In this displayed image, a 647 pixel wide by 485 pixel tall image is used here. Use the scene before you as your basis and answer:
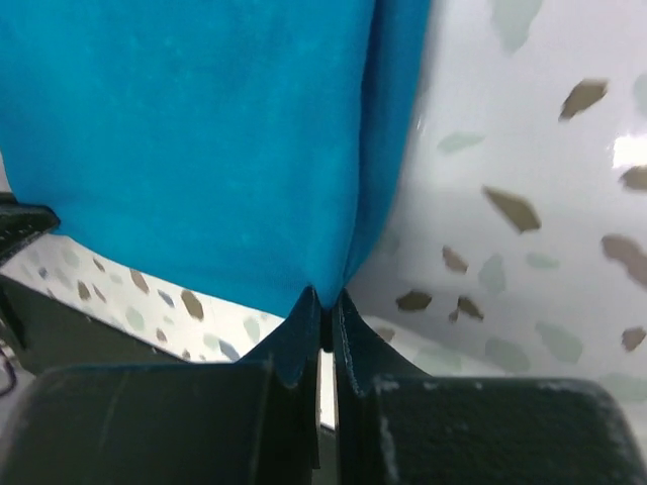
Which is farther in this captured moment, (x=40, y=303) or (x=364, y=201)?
(x=40, y=303)

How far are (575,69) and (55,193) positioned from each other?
236 mm

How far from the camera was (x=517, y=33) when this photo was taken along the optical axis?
0.090m

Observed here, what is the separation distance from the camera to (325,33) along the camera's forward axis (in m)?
0.107

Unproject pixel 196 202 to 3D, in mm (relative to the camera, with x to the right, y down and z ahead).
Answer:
(-55, -19, 161)

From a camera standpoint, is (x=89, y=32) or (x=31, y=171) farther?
(x=31, y=171)

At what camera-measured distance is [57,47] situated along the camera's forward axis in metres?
0.160

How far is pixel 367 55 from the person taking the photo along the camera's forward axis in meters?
0.107

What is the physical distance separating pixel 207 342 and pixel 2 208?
12.8cm

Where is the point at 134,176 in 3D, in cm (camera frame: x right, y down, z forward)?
(-8.6, -3.2, 17.3)

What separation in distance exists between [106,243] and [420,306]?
0.170 m

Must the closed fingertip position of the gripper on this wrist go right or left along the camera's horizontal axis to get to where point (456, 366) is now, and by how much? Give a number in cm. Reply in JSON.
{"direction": "right", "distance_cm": 4.7}

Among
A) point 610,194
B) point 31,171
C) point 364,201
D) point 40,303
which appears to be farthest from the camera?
point 40,303

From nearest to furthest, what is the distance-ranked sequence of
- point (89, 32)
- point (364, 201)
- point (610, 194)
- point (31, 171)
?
point (610, 194)
point (364, 201)
point (89, 32)
point (31, 171)

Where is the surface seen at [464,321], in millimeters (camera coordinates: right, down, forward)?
(45, 25, 133)

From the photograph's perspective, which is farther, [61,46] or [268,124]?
[61,46]

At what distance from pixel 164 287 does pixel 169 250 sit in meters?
0.038

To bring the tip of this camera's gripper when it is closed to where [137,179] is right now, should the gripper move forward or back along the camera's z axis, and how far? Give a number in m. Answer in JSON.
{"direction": "forward", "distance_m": 0.023}

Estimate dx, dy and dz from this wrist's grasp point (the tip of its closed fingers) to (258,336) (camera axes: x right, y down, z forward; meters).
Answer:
(-0.034, 0.025, 0.045)

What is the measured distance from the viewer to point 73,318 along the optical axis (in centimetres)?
29.3

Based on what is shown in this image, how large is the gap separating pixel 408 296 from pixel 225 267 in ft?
0.262

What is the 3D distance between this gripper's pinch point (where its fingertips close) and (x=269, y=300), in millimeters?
33

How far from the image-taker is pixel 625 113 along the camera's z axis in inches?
3.44

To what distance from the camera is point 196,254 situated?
0.177 meters

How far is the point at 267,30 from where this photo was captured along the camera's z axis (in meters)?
0.115

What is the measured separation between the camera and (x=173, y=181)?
6.39 inches

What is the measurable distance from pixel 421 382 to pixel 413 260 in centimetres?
10.1
